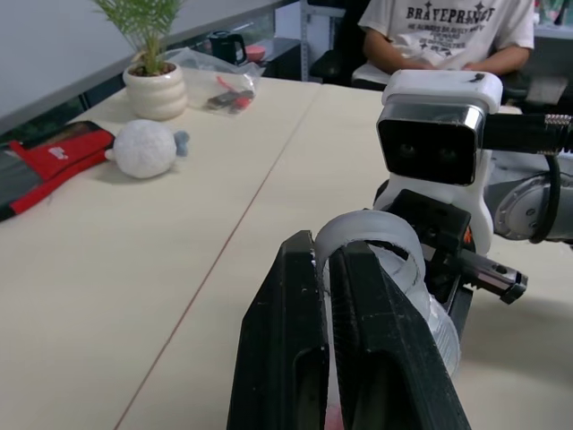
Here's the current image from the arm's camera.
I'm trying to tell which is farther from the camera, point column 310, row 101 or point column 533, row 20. Point column 533, row 20
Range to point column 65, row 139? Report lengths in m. Roughly 0.523 m
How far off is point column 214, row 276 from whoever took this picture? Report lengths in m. Roughly 0.359 m
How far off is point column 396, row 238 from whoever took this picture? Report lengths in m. Roughly 0.100 m
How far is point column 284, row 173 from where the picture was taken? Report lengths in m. Roughly 0.499 m
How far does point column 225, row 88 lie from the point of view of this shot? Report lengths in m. Roughly 0.677 m
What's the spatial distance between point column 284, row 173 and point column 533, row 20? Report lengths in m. Roughly 1.063 m
